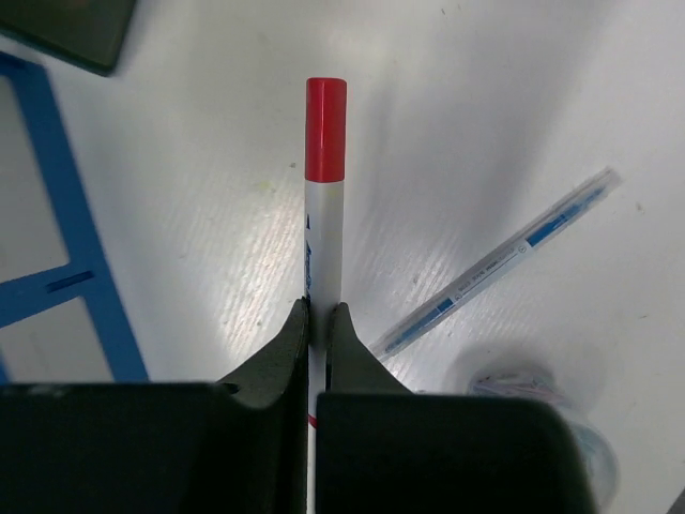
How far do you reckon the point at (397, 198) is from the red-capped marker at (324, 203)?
9.3 centimetres
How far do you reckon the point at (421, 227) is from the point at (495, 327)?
6.8 centimetres
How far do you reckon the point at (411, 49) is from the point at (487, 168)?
7.0 centimetres
